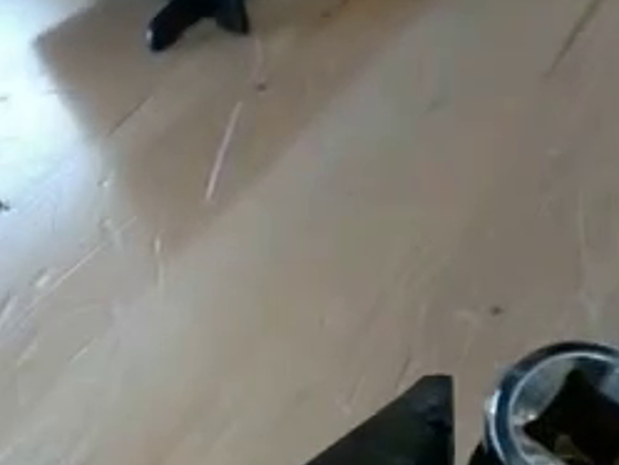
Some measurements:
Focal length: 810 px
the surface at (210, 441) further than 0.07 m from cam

yes

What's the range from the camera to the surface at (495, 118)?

0.197 m

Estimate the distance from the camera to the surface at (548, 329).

0.154 m

